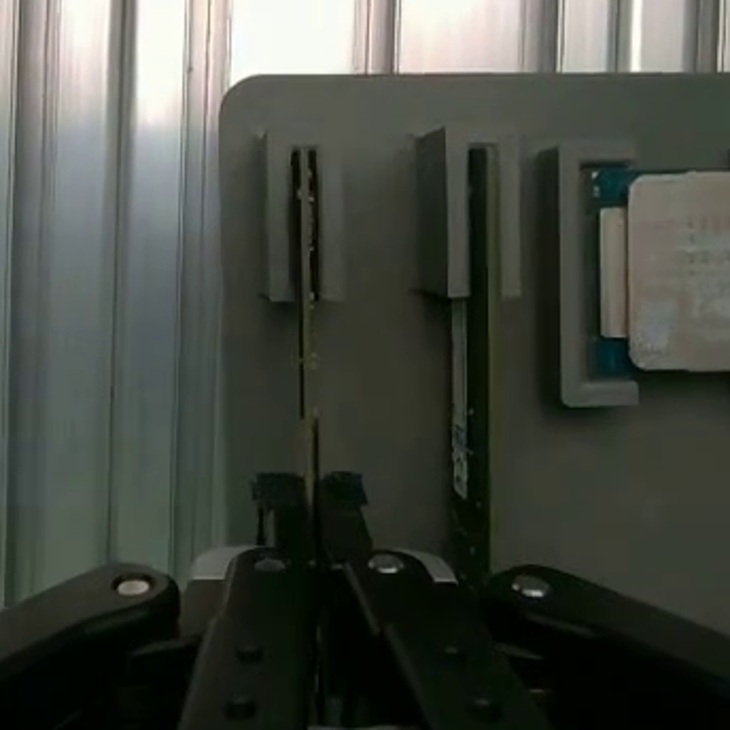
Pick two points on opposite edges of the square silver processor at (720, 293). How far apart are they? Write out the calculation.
Physical size ~ 4.3 cm
Edges: (720, 172), (720, 370)
Size in the image = 370 - 172 = 198 px
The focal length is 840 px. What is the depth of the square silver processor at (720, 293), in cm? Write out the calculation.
Distance from the camera = focal length * physical size / size in the image = 840 * 4.3 / 198 = 18.2 cm
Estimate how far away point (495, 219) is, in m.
0.17
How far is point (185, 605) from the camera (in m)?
0.10
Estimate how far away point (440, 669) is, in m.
0.08
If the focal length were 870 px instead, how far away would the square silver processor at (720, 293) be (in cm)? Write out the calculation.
Distance from the camera = focal length * physical size / size in the image = 870 * 4.3 / 198 = 18.9 cm
